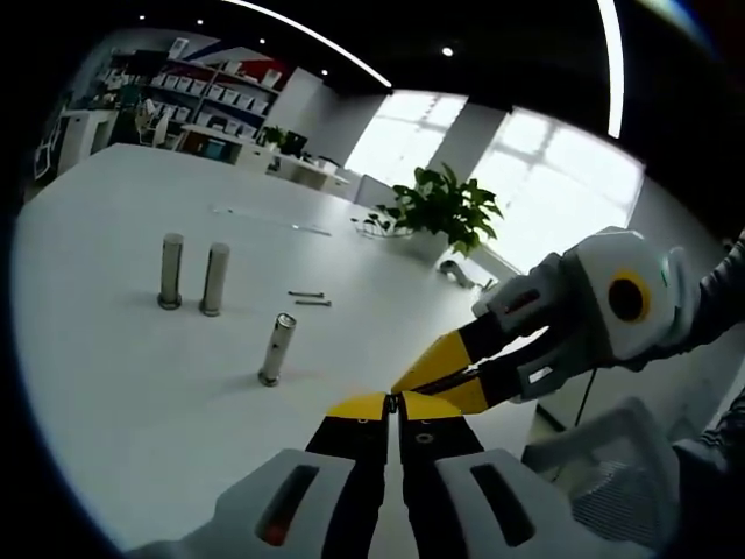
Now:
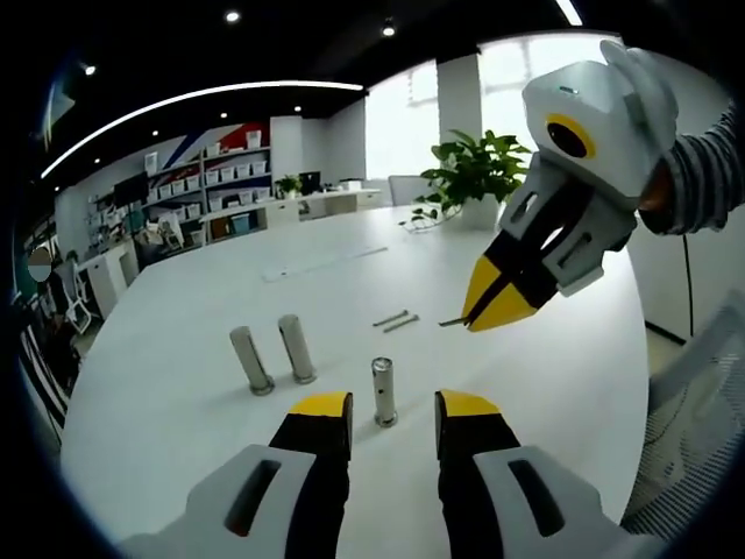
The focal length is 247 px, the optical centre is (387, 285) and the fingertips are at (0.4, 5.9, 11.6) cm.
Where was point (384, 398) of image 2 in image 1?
[275, 354]
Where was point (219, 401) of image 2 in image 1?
[127, 298]
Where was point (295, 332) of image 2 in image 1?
[221, 263]
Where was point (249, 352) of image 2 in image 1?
[174, 262]
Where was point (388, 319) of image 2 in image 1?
[304, 294]
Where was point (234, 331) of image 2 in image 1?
[169, 235]
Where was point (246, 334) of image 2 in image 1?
[178, 243]
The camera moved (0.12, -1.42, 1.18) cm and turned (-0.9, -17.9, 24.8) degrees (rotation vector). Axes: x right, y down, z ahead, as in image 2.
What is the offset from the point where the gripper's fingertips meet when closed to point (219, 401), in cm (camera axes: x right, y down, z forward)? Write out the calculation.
In image 1: (127, 298)
Lens distortion: too large to triangulate
Depth ≈ 17.5 cm
Right of the camera ≈ -16.0 cm
Down from the camera ≈ 11.0 cm
From the fingertips = (right, down, depth) - fingertips = (-16.0, 11.0, 17.5) - (0.4, 5.9, 11.6) = (-16.4, 5.1, 5.9) cm
Between the fingers? no
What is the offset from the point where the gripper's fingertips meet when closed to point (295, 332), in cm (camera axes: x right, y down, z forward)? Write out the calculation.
In image 1: (221, 263)
Lens distortion: too large to triangulate
Depth ≈ 19.1 cm
Right of the camera ≈ -7.6 cm
Down from the camera ≈ 3.9 cm
From the fingertips = (right, down, depth) - fingertips = (-7.6, 3.9, 19.1) - (0.4, 5.9, 11.6) = (-8.0, -2.0, 7.5) cm
Between the fingers? no
